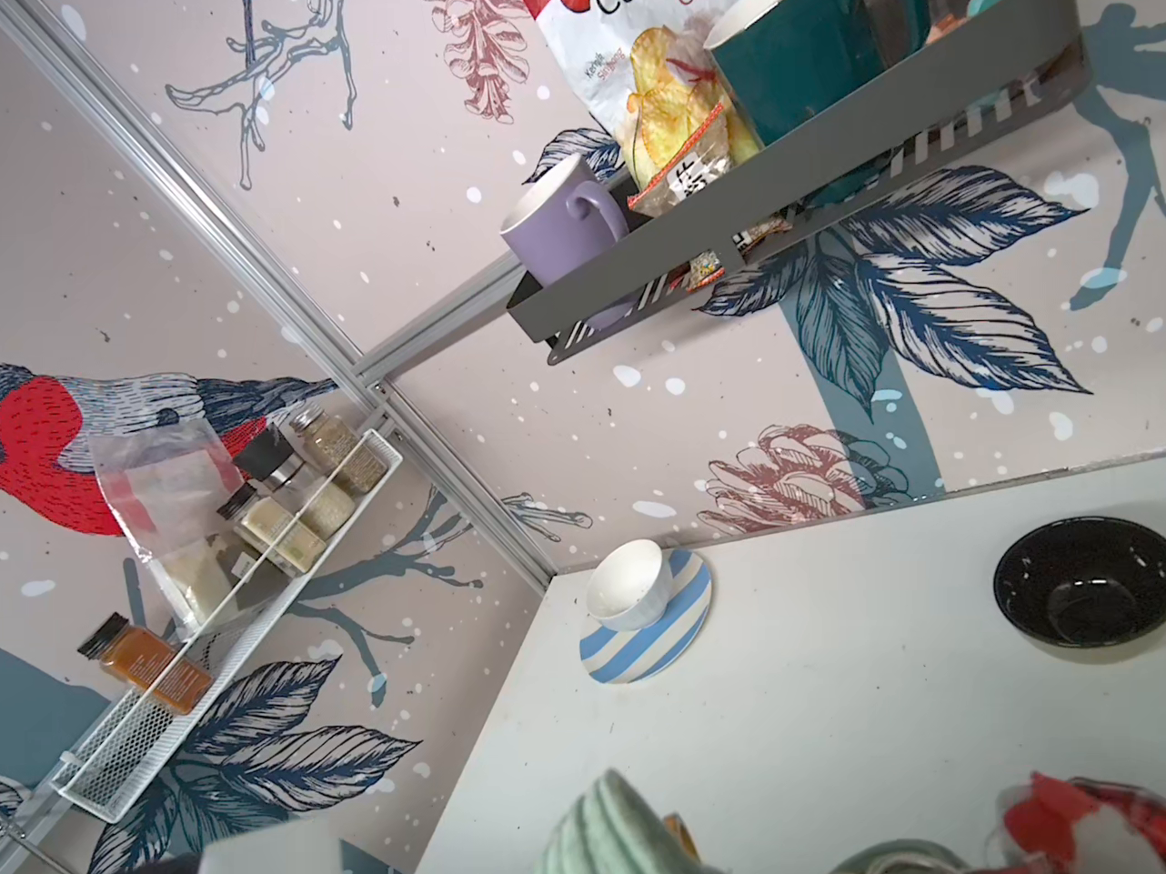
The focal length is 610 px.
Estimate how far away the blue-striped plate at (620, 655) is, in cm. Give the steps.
Physical span ≈ 19.3 cm
Edge pixels: (596, 680), (709, 569)
Apparent span = sqrt((709 - 596)^2 + (680 - 569)^2) = 158 px
Depth = focal length * physical span / apparent span = 610 * 19.3 / 158 = 74.5 cm
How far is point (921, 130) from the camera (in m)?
0.373
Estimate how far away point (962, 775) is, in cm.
46.7
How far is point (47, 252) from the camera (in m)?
0.637
